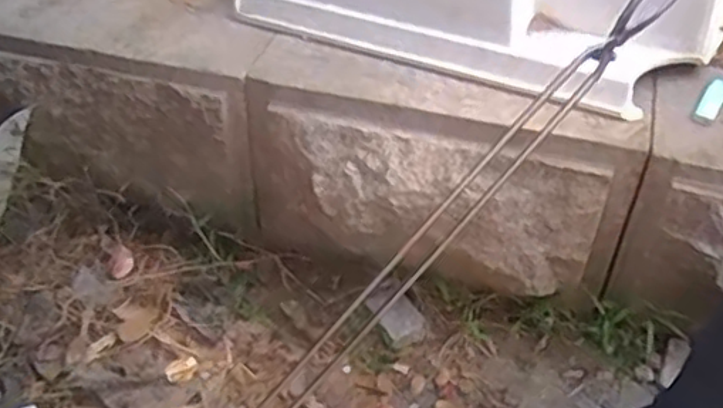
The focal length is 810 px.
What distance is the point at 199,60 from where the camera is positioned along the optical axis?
101.1cm

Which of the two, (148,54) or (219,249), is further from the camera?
(219,249)

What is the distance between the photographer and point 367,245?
3.483ft

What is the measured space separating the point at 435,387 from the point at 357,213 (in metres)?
0.268

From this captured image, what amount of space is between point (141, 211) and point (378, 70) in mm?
419

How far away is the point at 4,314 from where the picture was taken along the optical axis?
3.272 feet

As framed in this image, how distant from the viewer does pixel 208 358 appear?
1.064m

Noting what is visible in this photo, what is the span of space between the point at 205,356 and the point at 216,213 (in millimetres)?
193

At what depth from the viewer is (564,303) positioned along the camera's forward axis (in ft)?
3.535

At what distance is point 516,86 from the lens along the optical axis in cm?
98.0

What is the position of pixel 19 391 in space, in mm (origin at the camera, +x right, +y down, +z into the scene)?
(-419, 230, 976)

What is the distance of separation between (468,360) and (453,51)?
41.4 centimetres

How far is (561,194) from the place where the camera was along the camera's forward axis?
3.094 feet

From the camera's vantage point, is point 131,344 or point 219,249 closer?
point 131,344

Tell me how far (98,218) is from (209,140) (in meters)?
0.217

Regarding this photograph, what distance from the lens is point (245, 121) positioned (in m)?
1.034

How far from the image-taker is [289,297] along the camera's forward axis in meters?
1.148

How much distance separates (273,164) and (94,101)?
0.248 metres

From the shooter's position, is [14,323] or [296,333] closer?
[14,323]

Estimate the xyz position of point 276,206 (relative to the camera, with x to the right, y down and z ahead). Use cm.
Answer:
(-11.6, 0.4, 110.1)

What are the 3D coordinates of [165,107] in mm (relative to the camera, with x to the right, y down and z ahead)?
(-260, -128, 1062)
